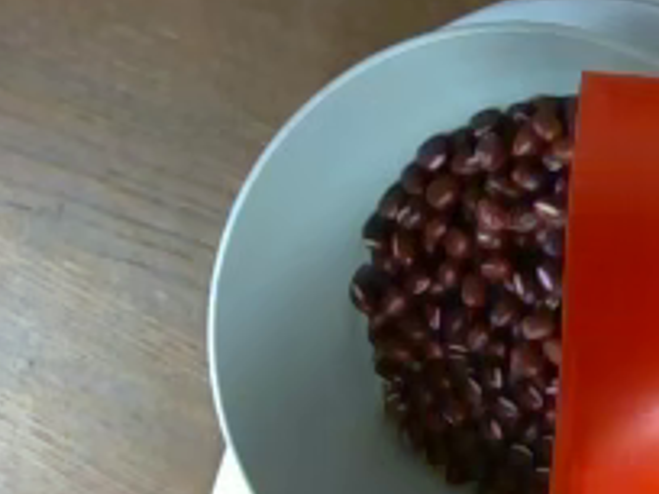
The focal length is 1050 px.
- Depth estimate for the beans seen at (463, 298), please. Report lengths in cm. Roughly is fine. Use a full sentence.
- From where the picture was taken, the beans seen at (463, 298) are about 22cm away.
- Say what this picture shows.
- It shows a close view from above of dark red beans in a pale round container on a wooden surface, with a bright red object in front on the right.
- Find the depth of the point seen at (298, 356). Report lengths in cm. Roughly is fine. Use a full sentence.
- The point seen at (298, 356) lies at roughly 22cm from the camera.
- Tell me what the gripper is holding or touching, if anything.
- Can't tell from this view
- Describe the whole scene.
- A round, pale container holding many small, shiny dark red beans sits on a brown wood-grain surface. A flat, bright red object covers the right side of the view, hiding part of the container and the beans. Part of another pale object shows at the top right.
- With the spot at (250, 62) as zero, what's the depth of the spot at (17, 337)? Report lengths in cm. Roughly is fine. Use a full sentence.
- Behind the spot at (250, 62), at a greater camera distance, sits the spot at (17, 337), by 5cm.
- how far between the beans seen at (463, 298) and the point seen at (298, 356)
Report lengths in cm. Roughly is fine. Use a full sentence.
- The beans seen at (463, 298) and the point seen at (298, 356) sit about 4cm from each other.
